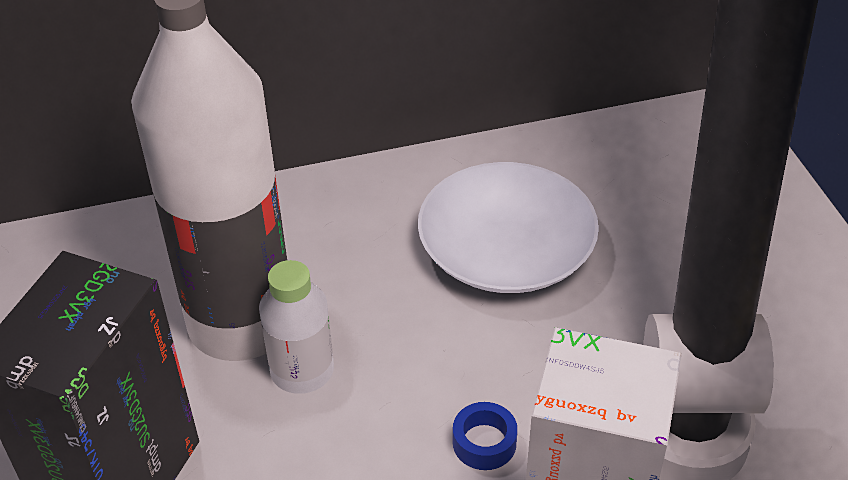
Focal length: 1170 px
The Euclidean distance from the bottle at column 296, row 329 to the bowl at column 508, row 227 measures 25.0cm.
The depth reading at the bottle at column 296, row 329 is 84.7cm.
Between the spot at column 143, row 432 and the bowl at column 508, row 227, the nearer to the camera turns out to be the spot at column 143, row 432.
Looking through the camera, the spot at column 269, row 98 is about 101.8cm away.
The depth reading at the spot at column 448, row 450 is 86.2cm.
